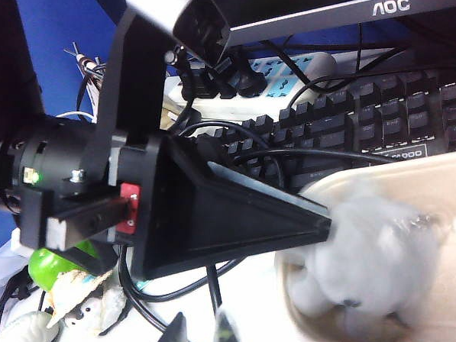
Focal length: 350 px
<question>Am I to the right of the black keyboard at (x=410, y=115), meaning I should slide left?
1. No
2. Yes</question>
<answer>1</answer>
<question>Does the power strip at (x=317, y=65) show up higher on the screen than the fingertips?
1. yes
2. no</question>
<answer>1</answer>
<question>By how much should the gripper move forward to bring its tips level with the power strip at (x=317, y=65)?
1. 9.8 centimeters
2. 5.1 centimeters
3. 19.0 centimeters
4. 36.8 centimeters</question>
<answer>4</answer>
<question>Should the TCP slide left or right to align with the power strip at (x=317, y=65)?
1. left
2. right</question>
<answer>2</answer>
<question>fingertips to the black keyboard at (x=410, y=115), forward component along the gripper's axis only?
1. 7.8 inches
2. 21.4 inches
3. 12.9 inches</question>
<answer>1</answer>
